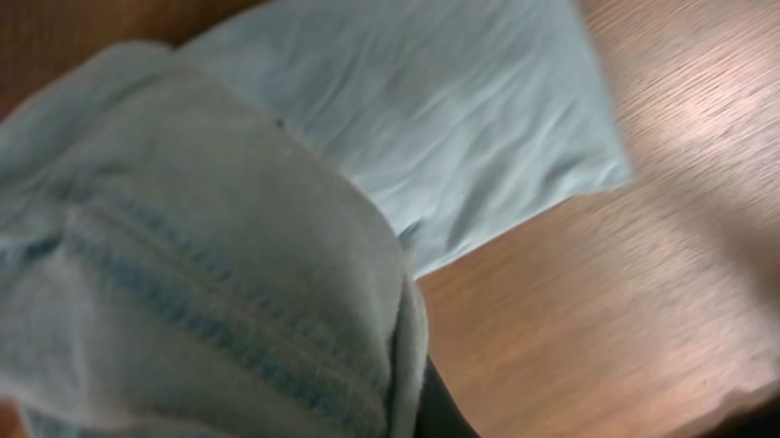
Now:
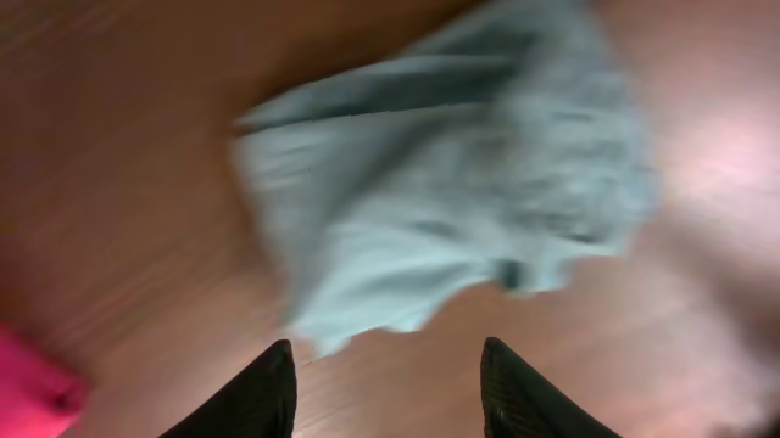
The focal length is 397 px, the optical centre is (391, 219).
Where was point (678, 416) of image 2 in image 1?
[686, 387]
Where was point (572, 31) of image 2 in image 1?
out of view
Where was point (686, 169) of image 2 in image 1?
[685, 98]
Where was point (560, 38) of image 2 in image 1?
out of view
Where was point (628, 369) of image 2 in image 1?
[627, 342]
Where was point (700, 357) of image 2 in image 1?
[709, 319]
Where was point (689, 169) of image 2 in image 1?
[688, 98]
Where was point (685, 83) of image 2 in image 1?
out of view
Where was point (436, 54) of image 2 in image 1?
out of view
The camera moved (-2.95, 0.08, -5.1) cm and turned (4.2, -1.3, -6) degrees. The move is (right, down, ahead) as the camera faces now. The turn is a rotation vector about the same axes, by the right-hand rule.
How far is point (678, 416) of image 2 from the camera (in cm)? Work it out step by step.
In image 1: (686, 387)
Lens distortion: small
Corrected for the turn = (686, 387) rotated by (-4.2, 1.3, 6) degrees = (690, 458)
Parallax in y = 458 - 416 = 42 px
Pixels from centre = 458 - 219 = 239 px
Depth = (focal length * move down - pixels from centre * move ahead) / parallax = (397 * 0.08 - 239 * (-5.1)) / 42 = (31.76 - (-1218.9)) / 42 = 1250.66 / 42 = 29.8 cm
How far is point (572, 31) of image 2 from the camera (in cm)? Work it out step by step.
In image 1: out of view, so can't triangulate
Depth: about 23.4 cm
